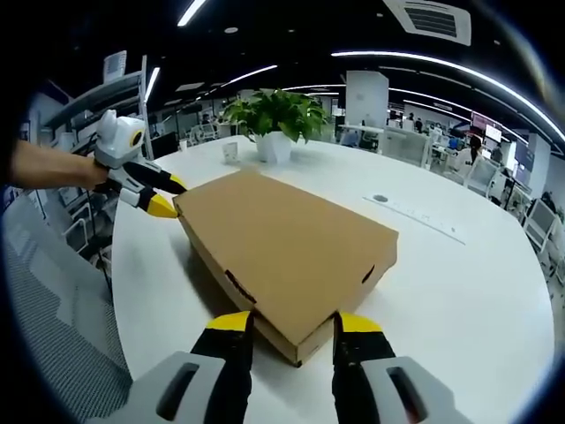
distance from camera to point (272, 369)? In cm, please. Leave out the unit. 14.4
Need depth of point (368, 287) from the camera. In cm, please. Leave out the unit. 13.9
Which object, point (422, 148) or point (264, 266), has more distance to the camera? point (422, 148)
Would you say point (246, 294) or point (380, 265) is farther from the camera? point (380, 265)
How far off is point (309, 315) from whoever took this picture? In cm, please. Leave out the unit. 10.0
